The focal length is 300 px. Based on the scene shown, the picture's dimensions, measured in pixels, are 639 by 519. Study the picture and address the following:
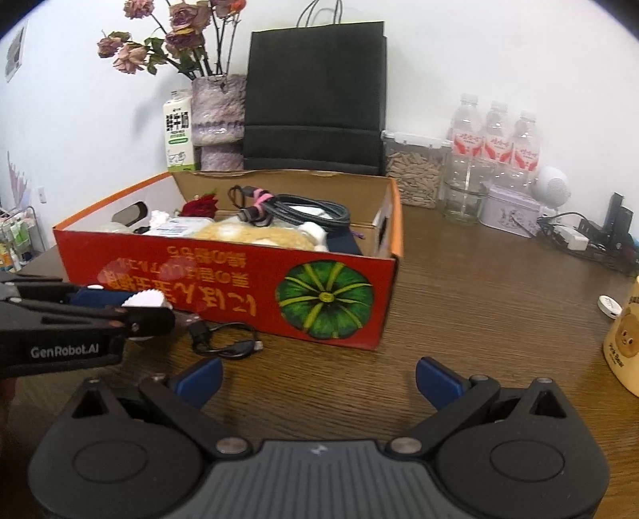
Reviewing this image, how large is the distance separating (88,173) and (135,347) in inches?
42.42

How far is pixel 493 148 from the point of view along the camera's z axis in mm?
436

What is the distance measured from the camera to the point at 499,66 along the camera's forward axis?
1.237ft

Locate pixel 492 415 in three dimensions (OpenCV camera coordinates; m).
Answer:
(0.053, 0.040, 0.075)

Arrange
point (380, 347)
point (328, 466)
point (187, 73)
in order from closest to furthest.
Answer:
point (328, 466) → point (380, 347) → point (187, 73)

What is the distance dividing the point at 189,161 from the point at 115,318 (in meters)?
0.583

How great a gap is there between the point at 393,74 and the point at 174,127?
482mm

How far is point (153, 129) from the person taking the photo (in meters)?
0.656

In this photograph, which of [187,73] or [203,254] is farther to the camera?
[187,73]

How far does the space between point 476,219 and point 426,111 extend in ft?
0.801

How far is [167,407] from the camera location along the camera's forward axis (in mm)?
67

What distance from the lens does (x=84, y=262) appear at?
0.704ft

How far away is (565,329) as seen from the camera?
215 millimetres

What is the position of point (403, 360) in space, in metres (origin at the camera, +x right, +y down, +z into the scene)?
(0.056, 0.049, 0.191)

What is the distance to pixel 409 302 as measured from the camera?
24.8cm

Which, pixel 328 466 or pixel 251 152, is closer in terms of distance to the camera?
pixel 328 466

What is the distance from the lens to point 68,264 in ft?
0.736

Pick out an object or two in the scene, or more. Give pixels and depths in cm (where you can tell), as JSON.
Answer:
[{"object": "short black cable", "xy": [224, 339]}, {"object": "tin", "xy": [507, 212], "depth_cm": 41.5}]
